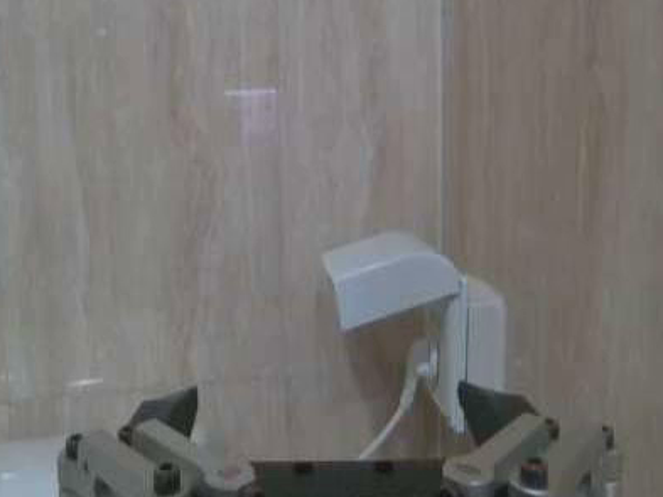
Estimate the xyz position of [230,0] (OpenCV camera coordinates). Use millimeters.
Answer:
(-101, -185, 533)

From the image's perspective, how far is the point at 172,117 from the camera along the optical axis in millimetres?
528

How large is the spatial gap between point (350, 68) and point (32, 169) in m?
0.319

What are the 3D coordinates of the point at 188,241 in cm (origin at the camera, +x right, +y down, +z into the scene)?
(-14.2, -0.5, 53.2)

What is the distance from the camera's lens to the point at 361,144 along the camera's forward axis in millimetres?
552

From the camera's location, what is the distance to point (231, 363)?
538mm

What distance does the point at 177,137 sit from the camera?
529 millimetres

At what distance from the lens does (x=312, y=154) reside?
1.791ft

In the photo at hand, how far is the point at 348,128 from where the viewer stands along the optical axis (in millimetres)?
550

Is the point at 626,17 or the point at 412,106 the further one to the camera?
the point at 412,106

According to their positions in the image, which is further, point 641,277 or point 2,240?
point 2,240

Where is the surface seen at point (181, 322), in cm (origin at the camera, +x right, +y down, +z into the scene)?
(-14.8, 5.4, 53.2)

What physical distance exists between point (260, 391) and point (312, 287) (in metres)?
0.094

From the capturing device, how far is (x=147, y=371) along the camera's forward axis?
528 mm

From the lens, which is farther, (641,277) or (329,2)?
(329,2)

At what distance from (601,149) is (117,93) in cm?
42.6

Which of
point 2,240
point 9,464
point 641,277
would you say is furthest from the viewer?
point 2,240

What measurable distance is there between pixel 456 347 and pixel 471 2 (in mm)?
270

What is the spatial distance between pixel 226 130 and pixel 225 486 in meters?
0.447

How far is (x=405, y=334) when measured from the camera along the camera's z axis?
0.556m

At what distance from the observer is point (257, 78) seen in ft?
1.765

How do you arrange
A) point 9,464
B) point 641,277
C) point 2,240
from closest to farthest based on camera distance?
point 641,277
point 9,464
point 2,240
